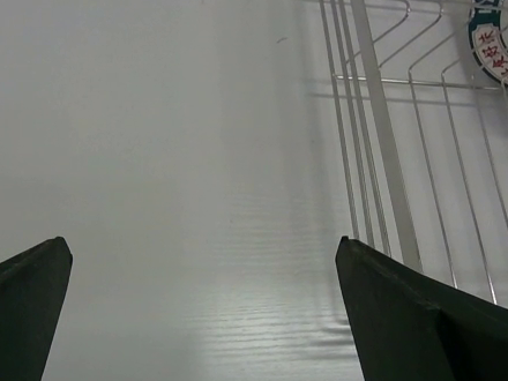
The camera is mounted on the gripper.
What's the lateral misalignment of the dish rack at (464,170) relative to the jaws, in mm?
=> Just about 220 mm right.
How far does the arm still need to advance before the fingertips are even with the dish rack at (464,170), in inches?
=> Estimated 7.2 in.
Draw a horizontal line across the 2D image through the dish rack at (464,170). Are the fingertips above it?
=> No.
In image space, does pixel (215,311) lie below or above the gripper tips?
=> Pixel (215,311) appears below the gripper tips in the image.
